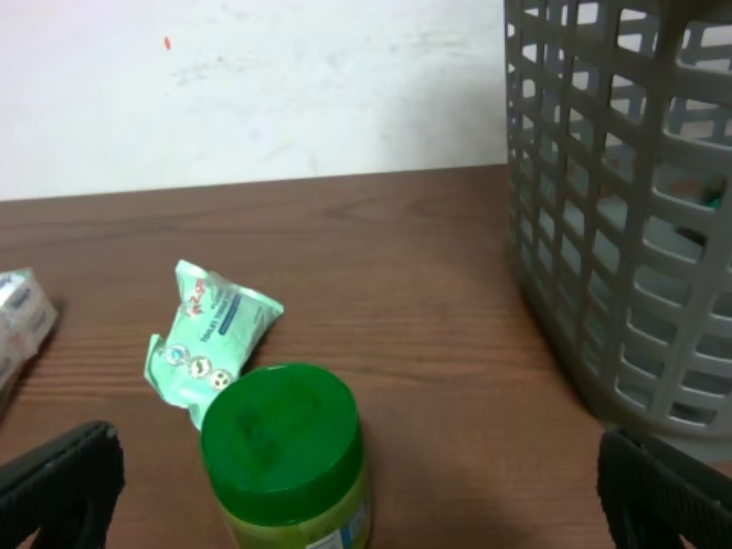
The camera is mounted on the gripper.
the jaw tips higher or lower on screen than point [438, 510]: Higher.
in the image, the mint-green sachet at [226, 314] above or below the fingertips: Above.
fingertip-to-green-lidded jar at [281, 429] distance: 11.6 cm.
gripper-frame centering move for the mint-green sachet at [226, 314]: Left 8.9 cm and down 10.1 cm.
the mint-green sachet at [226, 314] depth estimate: 33.8 cm.
